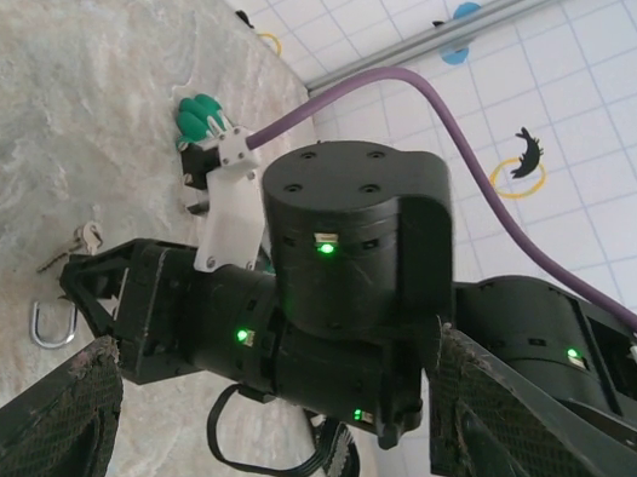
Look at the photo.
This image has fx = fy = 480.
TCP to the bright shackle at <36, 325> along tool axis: 15.0 centimetres
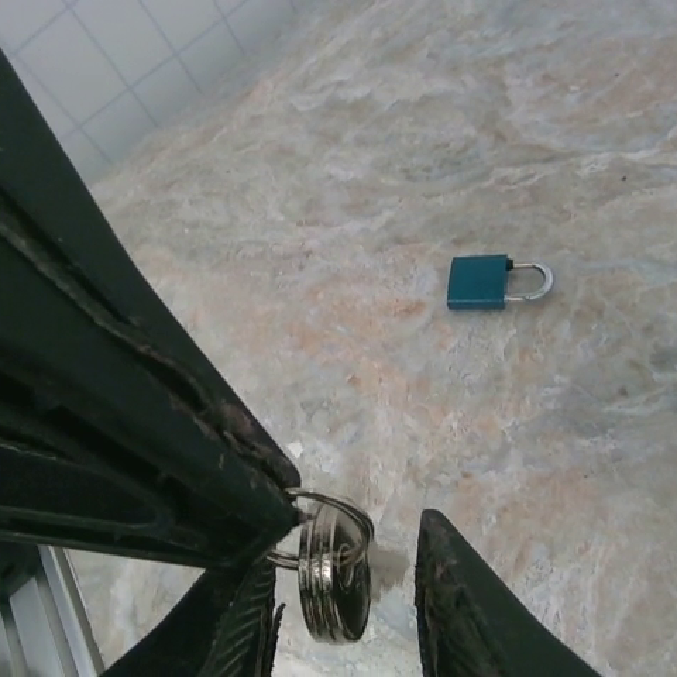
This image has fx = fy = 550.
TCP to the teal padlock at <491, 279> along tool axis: 25.1 centimetres
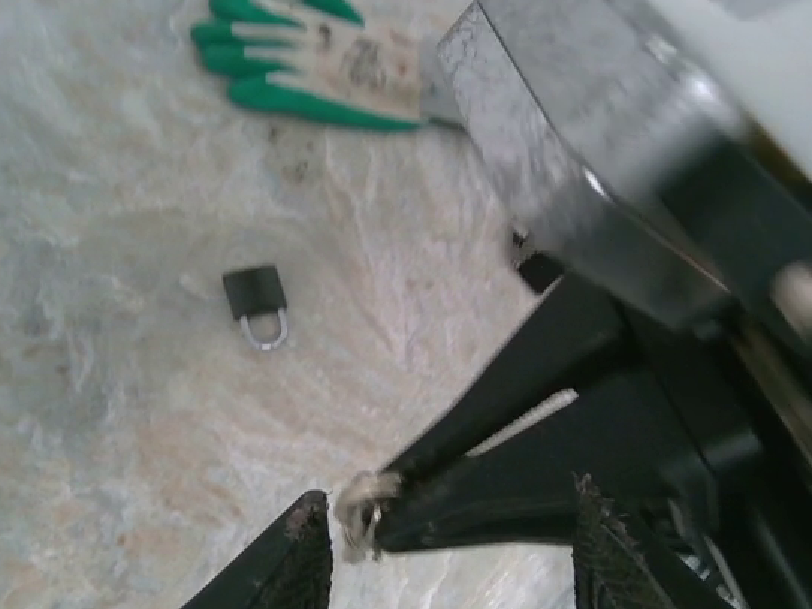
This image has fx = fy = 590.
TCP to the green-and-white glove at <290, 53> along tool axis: 36.9 centimetres
